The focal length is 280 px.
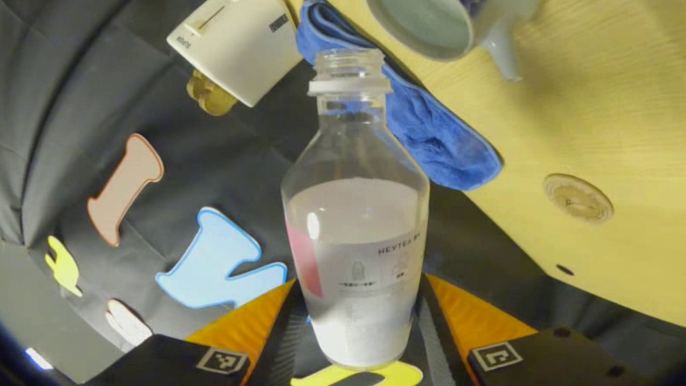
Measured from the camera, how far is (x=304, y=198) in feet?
0.32

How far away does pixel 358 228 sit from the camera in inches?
3.65

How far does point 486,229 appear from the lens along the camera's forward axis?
23.57 inches

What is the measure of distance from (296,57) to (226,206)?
360 mm

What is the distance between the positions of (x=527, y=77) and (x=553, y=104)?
0.04 metres

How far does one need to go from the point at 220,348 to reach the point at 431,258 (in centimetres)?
57.9

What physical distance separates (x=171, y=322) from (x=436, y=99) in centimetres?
83.9

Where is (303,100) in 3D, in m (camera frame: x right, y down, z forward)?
(-0.081, -0.211, 0.530)

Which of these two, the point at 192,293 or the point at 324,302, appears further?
the point at 192,293

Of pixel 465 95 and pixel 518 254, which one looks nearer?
pixel 465 95

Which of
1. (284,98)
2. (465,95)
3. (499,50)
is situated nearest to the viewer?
(499,50)

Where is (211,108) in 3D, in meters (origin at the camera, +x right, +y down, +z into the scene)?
(-0.232, -0.160, 0.425)

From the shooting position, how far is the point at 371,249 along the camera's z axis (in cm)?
9.5

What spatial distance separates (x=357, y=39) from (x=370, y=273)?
0.29 metres

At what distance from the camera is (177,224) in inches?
20.61

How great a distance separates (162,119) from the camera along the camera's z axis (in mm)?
511

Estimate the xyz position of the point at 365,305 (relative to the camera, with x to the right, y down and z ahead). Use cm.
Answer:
(0.9, 5.4, 10.8)

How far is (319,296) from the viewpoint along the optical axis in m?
0.11

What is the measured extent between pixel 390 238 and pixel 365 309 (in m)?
0.04

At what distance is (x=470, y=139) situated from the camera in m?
0.33

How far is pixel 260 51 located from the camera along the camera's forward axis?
0.37m

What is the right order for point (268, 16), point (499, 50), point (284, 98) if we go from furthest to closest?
point (284, 98), point (268, 16), point (499, 50)
